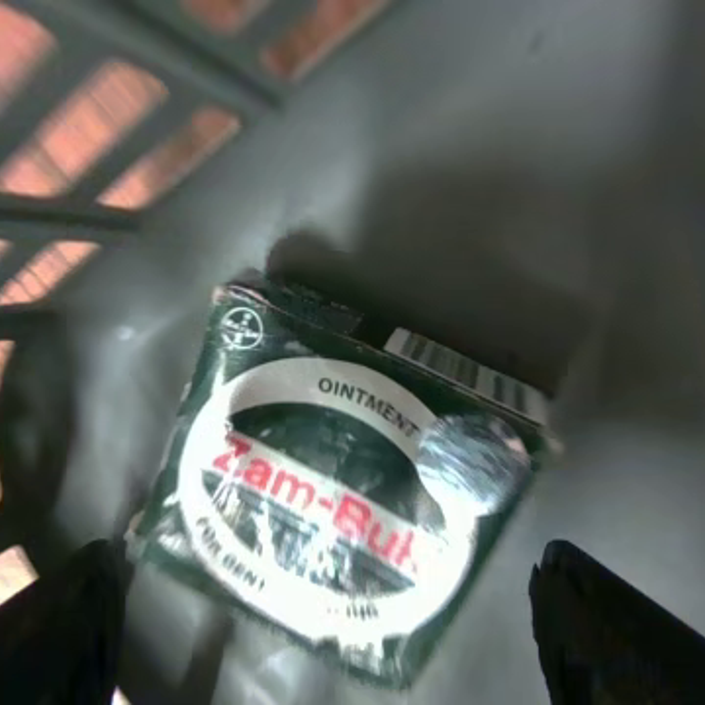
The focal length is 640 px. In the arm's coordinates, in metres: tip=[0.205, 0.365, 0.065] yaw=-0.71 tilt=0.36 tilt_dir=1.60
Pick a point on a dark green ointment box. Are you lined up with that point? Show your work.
Dark green ointment box: at (359, 447)
Where the gripper would land: (346, 516)
Offset right in the picture ≈ 0.002 m
Offset up in the picture ≈ 0.013 m
Picture right, in the arm's axes = (cos(yaw), sin(yaw)) = (cos(-0.71), sin(-0.71)) = (0.758, -0.652)
Picture up, in the arm's axes = (-sin(yaw), cos(yaw)) = (0.652, 0.758)
Move = offset right × picture right + offset up × picture up = 0.002 × (0.758, -0.652) + 0.013 × (0.652, 0.758) = (0.010, 0.009) m
Target = tip + move = (0.205, 0.365) + (0.010, 0.009) = (0.215, 0.374) m
Distance to move = √(0.010² + 0.009²) = 0.013 m
Lined up (within 0.02 m)? 0.013 < 0.02, so yes
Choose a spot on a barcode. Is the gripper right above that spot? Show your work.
Barcode: at (494, 384)
Where the gripper would land: (346, 516)
Offset right in the picture ≈ 0.025 m
Offset up in the picture ≈ 0.023 m
Picture right, in the arm's axes = (cos(yaw), sin(yaw)) = (cos(-0.71), sin(-0.71)) = (0.758, -0.652)
Picture up, in the arm's axes = (-sin(yaw), cos(yaw)) = (0.652, 0.758)
Move = offset right × picture right + offset up × picture up = 0.025 × (0.758, -0.652) + 0.023 × (0.652, 0.758) = (0.034, 0.001) m
Target = tip + move = (0.205, 0.365) + (0.034, 0.001) = (0.239, 0.366) m
Distance to move = √(0.034² + 0.001²) = 0.034 m
Lined up (within 0.02 m)? 0.034 ≥ 0.02, so no
